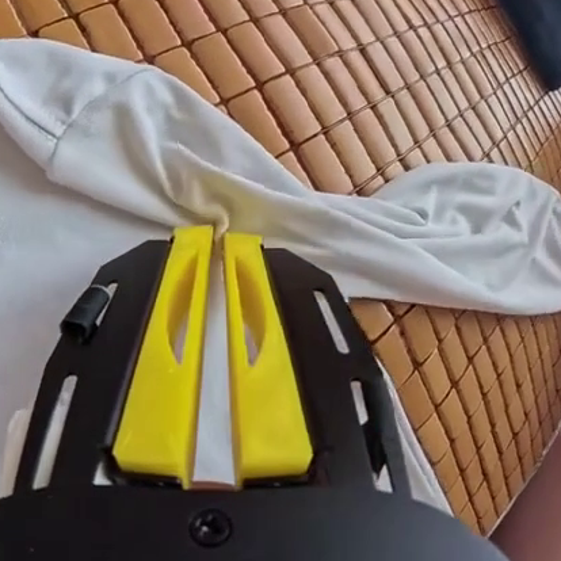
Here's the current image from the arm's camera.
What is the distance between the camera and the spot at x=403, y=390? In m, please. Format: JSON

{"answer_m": 0.248}

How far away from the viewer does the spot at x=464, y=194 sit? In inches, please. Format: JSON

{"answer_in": 10.8}

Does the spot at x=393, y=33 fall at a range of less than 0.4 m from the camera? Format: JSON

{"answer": true}

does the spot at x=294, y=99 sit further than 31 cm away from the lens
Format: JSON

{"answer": false}

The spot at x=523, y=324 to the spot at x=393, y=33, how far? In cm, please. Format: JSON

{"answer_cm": 28.5}

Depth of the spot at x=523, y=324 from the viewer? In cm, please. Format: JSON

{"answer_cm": 33.0}

